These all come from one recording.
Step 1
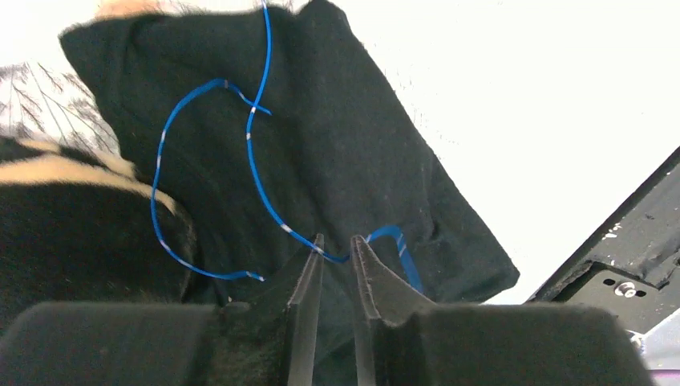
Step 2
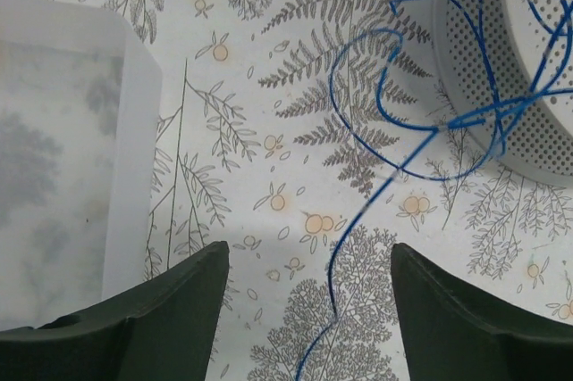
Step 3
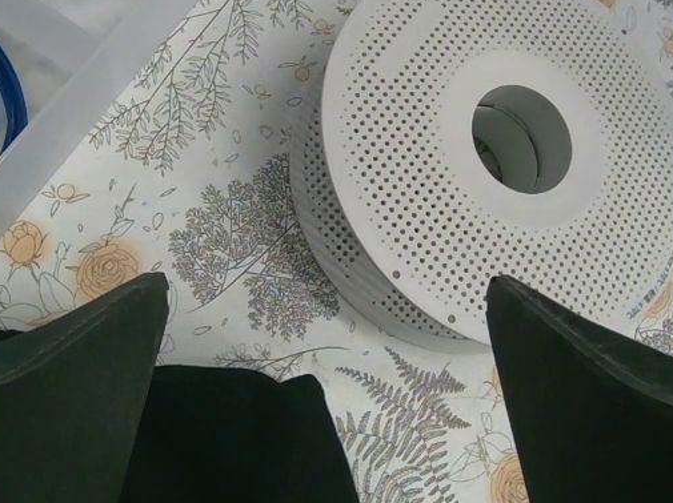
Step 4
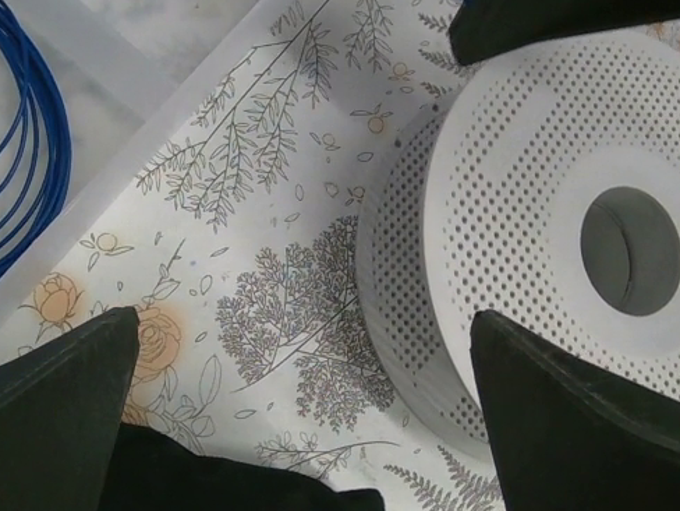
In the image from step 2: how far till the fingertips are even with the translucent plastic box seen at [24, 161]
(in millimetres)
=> 60 mm.
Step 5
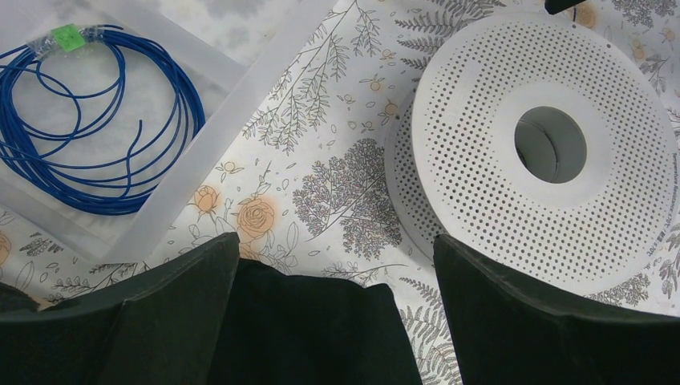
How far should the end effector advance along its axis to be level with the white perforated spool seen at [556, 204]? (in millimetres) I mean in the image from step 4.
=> 84 mm.
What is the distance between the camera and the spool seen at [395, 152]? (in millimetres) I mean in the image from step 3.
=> 251 mm.
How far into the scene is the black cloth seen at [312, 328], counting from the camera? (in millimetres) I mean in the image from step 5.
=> 214 mm.
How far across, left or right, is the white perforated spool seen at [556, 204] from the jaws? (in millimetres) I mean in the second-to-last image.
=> Right by 99 mm.
